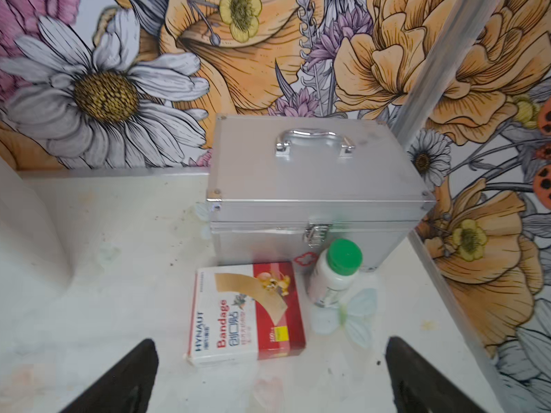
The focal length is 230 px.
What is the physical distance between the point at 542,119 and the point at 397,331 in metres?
0.315

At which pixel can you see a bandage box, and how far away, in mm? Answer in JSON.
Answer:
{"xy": [246, 315], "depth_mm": 275}

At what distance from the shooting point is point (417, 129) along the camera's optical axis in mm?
496

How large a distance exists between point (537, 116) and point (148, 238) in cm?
57.3

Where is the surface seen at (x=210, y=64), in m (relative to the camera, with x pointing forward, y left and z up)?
(0.389, 0.108, 0.219)

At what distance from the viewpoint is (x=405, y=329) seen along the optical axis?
0.329 metres

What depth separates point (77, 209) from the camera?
0.396 metres

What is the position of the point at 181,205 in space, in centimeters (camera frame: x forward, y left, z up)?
(42.6, 17.5, 0.1)

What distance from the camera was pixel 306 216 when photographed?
0.262 m

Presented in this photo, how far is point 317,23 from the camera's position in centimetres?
37.2

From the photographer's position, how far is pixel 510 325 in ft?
1.104

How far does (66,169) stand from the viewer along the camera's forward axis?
18.22 inches

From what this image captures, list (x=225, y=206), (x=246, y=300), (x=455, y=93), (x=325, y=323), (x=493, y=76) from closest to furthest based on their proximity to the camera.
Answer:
1. (x=225, y=206)
2. (x=246, y=300)
3. (x=325, y=323)
4. (x=493, y=76)
5. (x=455, y=93)

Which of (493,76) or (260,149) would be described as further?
(493,76)

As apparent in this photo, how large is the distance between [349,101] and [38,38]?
50.2 cm

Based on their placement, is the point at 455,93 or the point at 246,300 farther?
the point at 455,93

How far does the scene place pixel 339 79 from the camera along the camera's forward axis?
0.437 meters

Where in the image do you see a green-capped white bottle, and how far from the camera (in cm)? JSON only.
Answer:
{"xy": [337, 272], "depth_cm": 27.0}

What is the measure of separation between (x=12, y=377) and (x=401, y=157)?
1.722 feet
